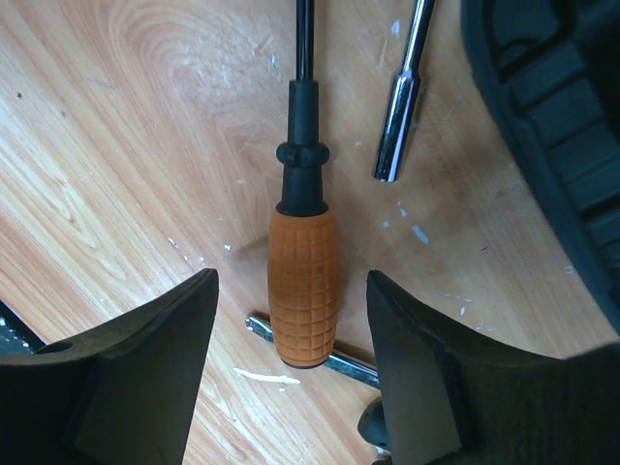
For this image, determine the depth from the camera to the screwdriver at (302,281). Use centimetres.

13.1

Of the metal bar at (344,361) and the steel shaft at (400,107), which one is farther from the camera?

metal bar

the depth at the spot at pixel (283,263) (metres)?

0.131

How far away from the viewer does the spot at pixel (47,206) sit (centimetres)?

17.0

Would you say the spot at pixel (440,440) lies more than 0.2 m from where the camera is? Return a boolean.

false

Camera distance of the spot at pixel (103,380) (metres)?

0.066

